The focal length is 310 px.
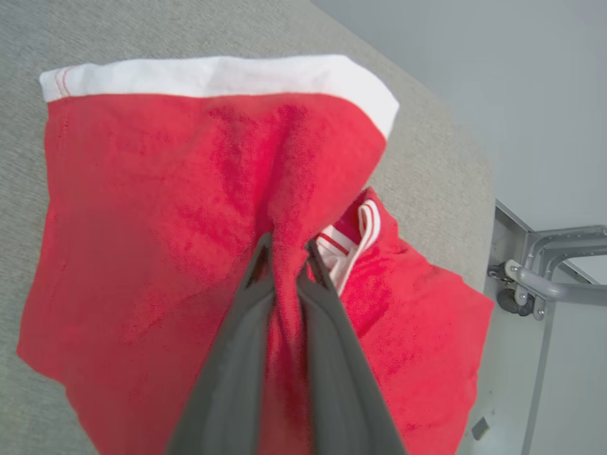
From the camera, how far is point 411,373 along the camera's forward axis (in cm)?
22.2

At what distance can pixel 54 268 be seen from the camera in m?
0.141

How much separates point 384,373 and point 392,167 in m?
0.167

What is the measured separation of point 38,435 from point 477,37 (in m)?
0.665

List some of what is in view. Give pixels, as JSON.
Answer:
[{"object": "caster", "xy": [508, 301]}, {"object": "garment", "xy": [151, 220]}]

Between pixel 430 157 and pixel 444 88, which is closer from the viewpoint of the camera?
pixel 430 157

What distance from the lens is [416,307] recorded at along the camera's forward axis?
225 millimetres

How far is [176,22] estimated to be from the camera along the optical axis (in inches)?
8.02

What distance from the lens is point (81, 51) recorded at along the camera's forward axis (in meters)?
0.172

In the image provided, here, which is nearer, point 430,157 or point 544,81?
point 430,157

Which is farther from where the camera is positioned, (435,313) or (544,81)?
(544,81)

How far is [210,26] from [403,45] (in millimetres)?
439

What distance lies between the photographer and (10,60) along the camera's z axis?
0.507 ft

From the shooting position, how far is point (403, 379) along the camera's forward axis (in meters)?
0.219

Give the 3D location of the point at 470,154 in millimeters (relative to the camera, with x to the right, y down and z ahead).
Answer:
(184, -81, 347)

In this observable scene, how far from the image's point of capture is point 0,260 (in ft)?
0.473

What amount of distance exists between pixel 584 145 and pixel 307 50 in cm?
60.8

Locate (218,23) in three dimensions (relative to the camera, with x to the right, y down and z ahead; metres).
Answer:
(-0.062, -0.150, 0.220)
